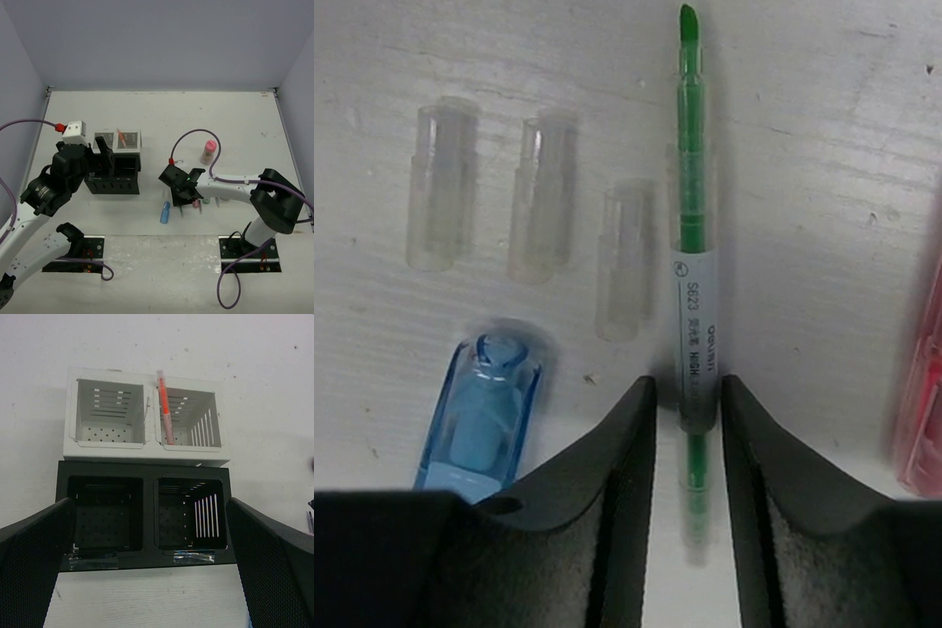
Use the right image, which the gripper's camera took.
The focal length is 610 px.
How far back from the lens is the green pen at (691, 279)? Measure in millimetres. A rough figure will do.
129 mm.
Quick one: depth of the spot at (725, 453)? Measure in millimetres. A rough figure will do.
Around 148 mm.
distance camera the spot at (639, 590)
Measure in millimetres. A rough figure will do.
The depth is 114 mm.
